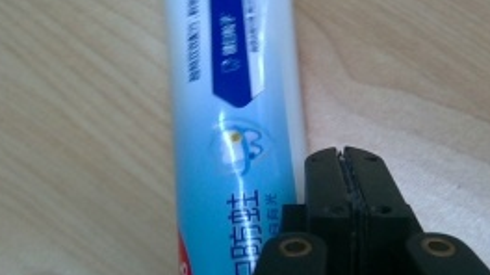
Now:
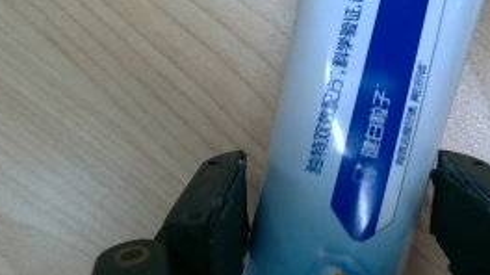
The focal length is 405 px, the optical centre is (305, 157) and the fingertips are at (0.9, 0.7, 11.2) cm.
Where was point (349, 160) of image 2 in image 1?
[216, 62]
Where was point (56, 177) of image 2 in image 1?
out of view
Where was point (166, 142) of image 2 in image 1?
[89, 112]
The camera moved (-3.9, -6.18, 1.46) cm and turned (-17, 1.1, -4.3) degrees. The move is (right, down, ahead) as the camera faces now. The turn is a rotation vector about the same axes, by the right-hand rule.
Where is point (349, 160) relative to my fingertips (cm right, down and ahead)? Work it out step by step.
Match in image 1: (216, 62)
Lens distortion: small
Corrected for the turn = (216, 62) rotated by (17, -1.1, 4.3) degrees = (209, -88)
Parallax in y = -88 − 160 = -248 px
Pixels from centre = -88 − 157 = -245 px
Depth = (focal length × move down − pixels from centre × move ahead) ÷ parallax = (405 × (-6.18) − (-245) × 1.46) ÷ (-248) = (-2502.9 − (-357.7)) ÷ (-248) = -2145.2 ÷ (-248) = 8.6 cm
Right of the camera = (x − centre x) × depth ÷ focal length = (349 − 305) × 8.6 ÷ 405 = 0.9 cm
Down from the camera = (y − centre y) × depth ÷ focal length = (160 − 157) × 8.6 ÷ 405 = 0.1 cm
Offset = (right, down, depth) − fingertips = (0.9, 0.1, 8.6) − (0.9, 0.7, 11.2) = (0.0, -0.6, -2.6) cm
Between the fingers? maybe
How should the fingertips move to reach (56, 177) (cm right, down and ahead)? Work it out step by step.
Match in image 1: out of view, so can't triangulate
Depth by eye ≈ 12.5 cm
Right of the camera = (x − centre x) × depth ÷ focal length = (56 − 305) × 12.5 ÷ 405 = -7.7 cm
Down from the camera = (y − centre y) × depth ÷ focal length = (177 − 157) × 12.5 ÷ 405 = 0.6 cm
Offset = (right, down, depth) − fingertips = (-7.7, 0.6, 12.5) − (0.9, 0.7, 11.2) = (-8.6, -0.1, 1.3) cm
Between the fingers? no
